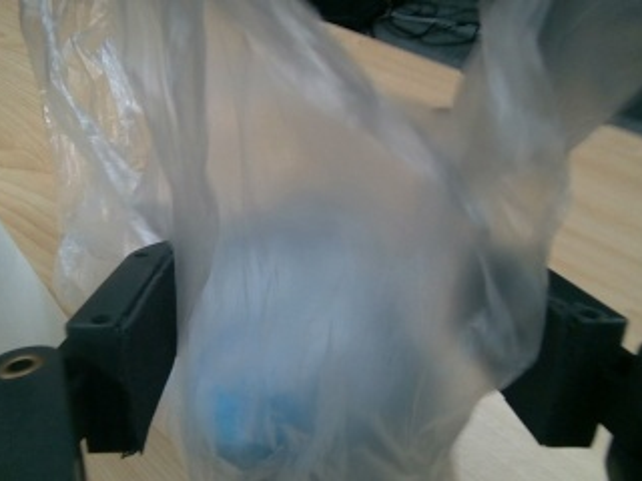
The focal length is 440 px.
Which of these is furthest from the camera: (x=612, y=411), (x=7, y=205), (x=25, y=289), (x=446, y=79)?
(x=446, y=79)

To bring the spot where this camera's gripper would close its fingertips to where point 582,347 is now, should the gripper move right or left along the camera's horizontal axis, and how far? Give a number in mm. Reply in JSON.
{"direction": "right", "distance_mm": 43}

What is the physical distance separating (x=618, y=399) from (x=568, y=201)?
12.40 inches

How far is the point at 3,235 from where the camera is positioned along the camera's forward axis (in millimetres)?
155

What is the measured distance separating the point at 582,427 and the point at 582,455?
19.7 centimetres

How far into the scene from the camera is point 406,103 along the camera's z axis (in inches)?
16.38

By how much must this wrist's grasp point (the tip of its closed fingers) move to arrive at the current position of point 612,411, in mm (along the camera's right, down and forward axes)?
(47, 21, -39)

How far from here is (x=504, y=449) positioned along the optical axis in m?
0.23

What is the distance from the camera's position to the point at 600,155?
38.6 centimetres

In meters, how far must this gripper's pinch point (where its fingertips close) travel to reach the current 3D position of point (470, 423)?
0.18

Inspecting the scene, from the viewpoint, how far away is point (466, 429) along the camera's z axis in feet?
0.78

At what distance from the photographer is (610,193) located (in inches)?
14.03

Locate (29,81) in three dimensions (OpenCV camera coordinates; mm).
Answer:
(-289, -158, 406)

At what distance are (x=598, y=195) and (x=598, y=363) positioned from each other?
0.33 metres

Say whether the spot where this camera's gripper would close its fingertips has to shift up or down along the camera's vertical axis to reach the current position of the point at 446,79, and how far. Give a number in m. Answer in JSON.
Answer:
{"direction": "up", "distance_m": 0.168}

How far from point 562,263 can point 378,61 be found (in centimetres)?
27.1

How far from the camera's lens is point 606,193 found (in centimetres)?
35.6

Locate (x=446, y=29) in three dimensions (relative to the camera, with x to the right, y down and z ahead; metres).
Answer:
(0.522, -0.890, 1.873)

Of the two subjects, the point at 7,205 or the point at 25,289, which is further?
the point at 7,205

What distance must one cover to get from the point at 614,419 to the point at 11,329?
193mm

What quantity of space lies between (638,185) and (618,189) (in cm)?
1.9

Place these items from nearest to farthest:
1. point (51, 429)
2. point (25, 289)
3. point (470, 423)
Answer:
point (51, 429), point (25, 289), point (470, 423)

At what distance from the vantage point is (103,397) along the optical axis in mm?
66

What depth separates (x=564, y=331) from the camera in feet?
0.25

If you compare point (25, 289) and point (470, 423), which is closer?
point (25, 289)

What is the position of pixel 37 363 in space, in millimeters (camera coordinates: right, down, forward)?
(-41, 18, 59)

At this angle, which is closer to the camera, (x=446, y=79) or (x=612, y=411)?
(x=612, y=411)
